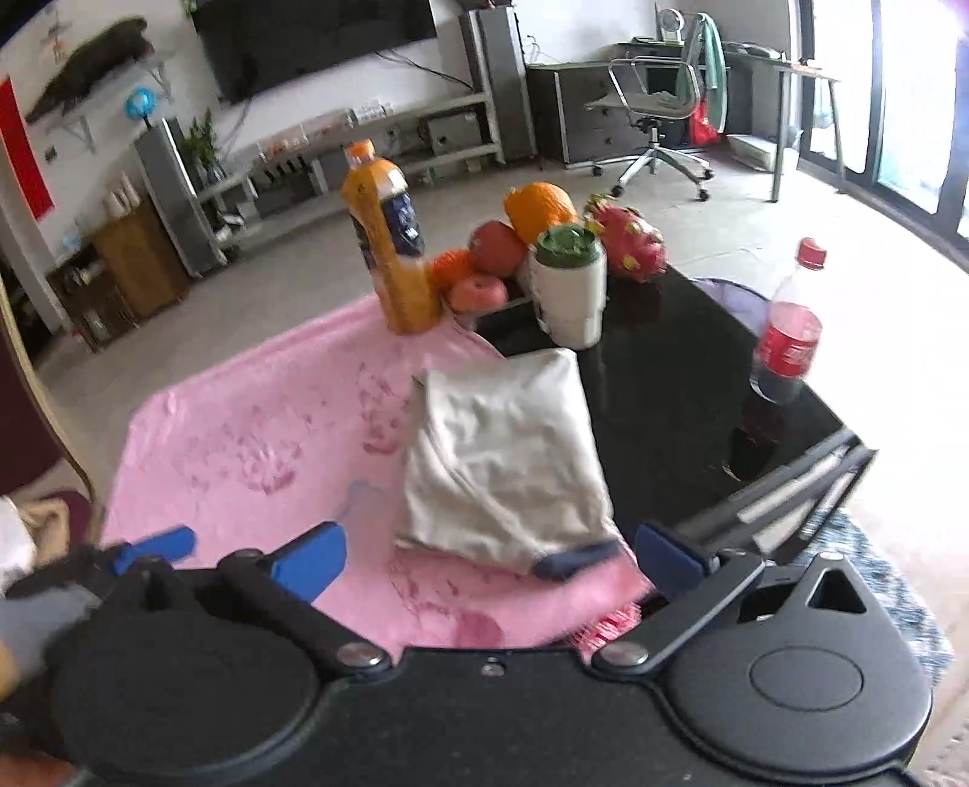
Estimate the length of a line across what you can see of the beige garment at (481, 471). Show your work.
True size ≈ 19.7 cm
Edge pixels: (404, 485), (595, 451)
Size in the image = sqrt((595 - 404)^2 + (485 - 451)^2) = 194 px
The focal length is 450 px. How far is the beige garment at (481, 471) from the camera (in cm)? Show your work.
Depth = focal length * true size / size in the image = 450 * 19.7 / 194 = 45.7 cm
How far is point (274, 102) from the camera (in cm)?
170.9
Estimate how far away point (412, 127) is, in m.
2.028
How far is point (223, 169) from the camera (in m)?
1.811
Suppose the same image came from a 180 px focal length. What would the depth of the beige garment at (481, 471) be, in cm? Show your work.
Depth = focal length * true size / size in the image = 180 * 19.7 / 194 = 18.3 cm
